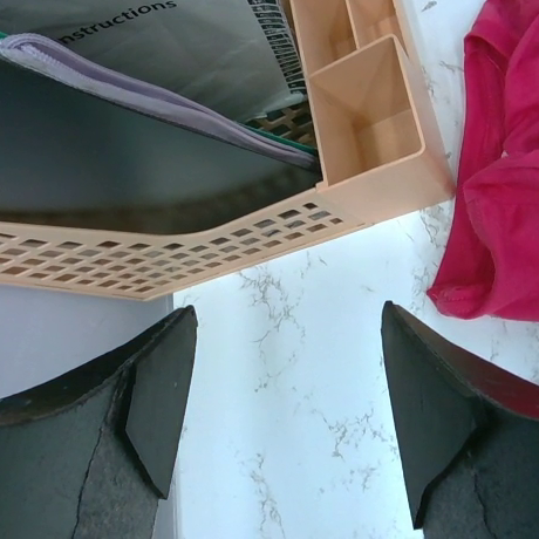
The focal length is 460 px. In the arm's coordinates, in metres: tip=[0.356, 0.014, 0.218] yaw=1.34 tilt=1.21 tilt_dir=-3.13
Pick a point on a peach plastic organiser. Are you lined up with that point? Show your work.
Peach plastic organiser: at (361, 117)
Spot straight below the gripper: (443, 350)
Error right in the image ≈ -0.041 m
Error up in the image ≈ 0.179 m
Image right, in the arm's axes = (cos(yaw), sin(yaw)) = (cos(1.34), sin(1.34)) = (0.229, 0.973)
Image up, in the arm's axes = (-sin(yaw), cos(yaw)) = (-0.973, 0.229)
Move = error right * image right + error up * image up = -0.041 * (0.229, 0.973) + 0.179 * (-0.973, 0.229) = (-0.184, 0.001) m
Target = tip + move = (0.356, 0.014) + (-0.184, 0.001) = (0.172, 0.015) m
Distance to move = sqrt((-0.184)^2 + 0.001^2) = 0.184 m
Lined up (within 0.02 m)? 0.184 >= 0.02, so no
